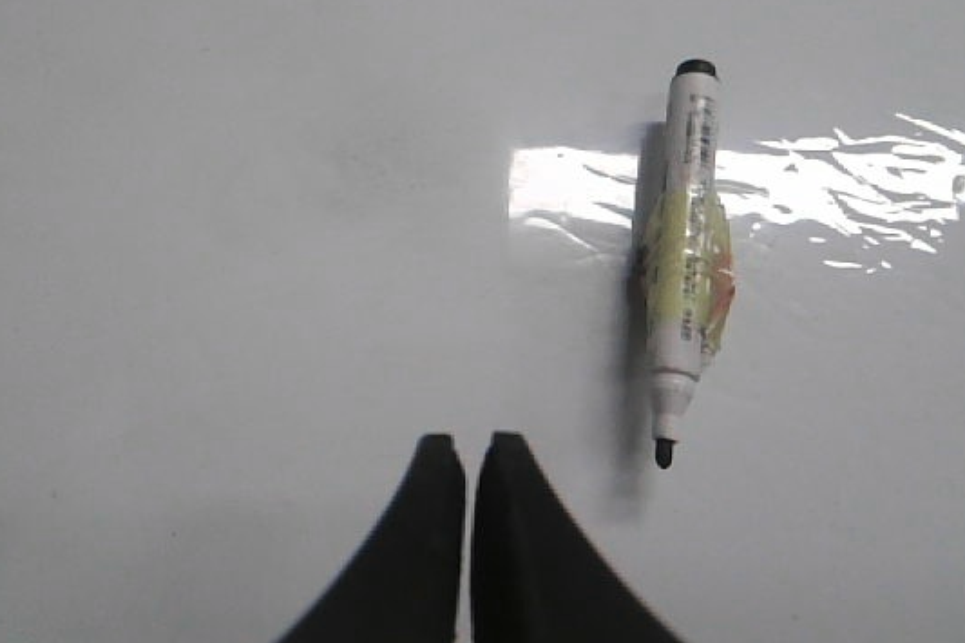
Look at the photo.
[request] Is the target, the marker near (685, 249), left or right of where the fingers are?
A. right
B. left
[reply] A.
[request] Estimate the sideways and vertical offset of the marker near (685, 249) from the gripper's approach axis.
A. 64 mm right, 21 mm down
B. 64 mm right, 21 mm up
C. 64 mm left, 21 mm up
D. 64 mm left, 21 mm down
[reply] A.
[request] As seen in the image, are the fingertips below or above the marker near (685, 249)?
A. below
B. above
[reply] A.
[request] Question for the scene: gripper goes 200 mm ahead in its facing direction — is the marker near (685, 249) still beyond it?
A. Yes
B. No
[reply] B.
